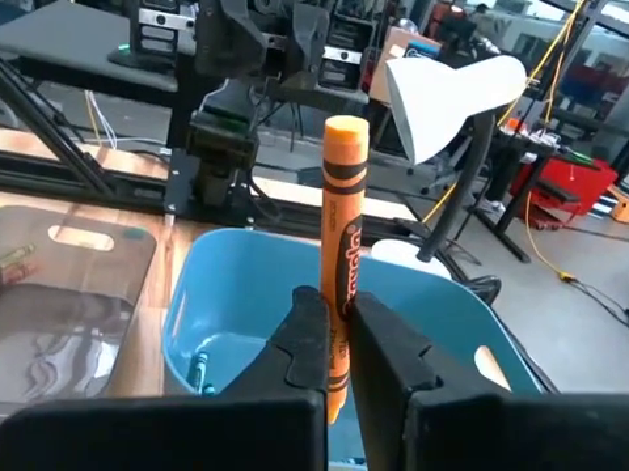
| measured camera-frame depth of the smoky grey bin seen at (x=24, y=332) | 352 millimeters |
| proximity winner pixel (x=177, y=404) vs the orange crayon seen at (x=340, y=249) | pixel (x=177, y=404) |
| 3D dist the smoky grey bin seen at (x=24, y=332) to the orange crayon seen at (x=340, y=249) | 368 millimeters |
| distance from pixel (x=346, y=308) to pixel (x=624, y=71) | 5424 millimeters |
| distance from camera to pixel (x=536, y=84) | 2407 millimeters |
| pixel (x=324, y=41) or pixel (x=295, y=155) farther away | pixel (x=295, y=155) |
